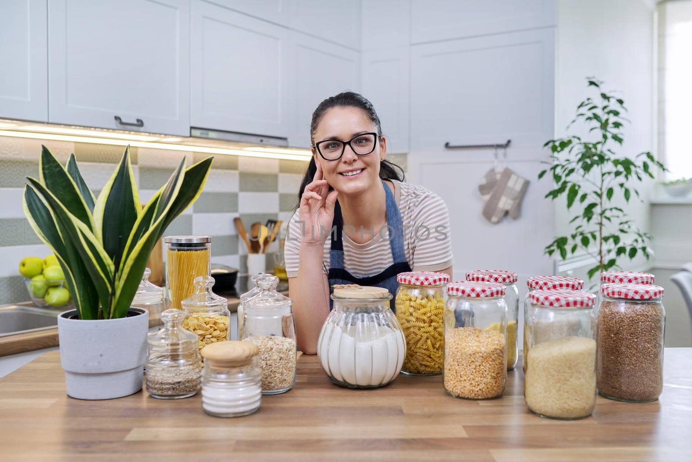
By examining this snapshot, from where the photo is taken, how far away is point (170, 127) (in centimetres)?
234

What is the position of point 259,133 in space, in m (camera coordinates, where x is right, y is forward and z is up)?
(-0.40, 2.71, 0.45)

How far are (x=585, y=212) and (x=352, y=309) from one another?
6.61 ft

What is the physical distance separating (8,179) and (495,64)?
2227mm

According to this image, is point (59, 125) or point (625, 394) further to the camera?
point (59, 125)

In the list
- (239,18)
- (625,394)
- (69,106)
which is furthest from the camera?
(239,18)

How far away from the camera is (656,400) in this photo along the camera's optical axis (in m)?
0.98

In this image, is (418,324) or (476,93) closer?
(418,324)

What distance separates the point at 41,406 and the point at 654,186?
4265mm

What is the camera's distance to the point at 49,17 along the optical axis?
6.39ft

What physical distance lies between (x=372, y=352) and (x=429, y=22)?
99.1 inches

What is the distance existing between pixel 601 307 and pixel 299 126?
2133 mm

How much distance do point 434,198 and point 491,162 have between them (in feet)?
4.45

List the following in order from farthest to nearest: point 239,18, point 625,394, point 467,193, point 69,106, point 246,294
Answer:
point 467,193
point 239,18
point 69,106
point 246,294
point 625,394

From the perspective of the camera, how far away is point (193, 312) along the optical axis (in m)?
1.06

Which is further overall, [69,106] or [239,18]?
[239,18]

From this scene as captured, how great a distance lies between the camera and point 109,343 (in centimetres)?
98

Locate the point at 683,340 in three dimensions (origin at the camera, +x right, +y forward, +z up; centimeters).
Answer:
(226, 394, -74)

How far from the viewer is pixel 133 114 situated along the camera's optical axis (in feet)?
7.27

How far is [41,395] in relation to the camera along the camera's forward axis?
1031mm

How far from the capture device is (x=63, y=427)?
882 mm

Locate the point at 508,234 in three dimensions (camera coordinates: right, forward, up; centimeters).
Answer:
(81, 295, -2)

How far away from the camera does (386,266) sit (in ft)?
5.77
